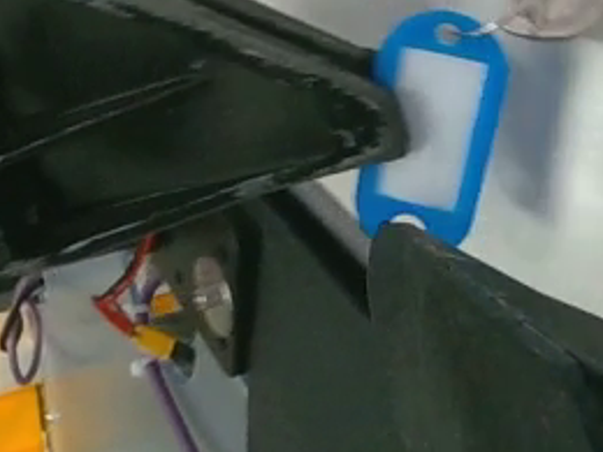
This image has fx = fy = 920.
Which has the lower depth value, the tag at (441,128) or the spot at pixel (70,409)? The tag at (441,128).
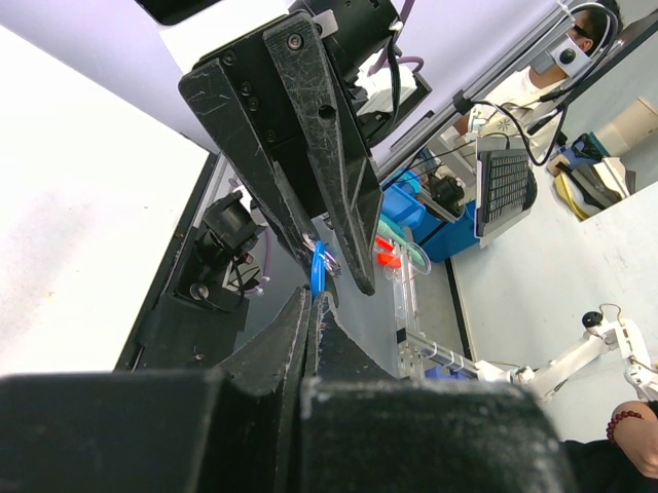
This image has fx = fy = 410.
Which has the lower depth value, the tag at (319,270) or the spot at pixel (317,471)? The spot at pixel (317,471).
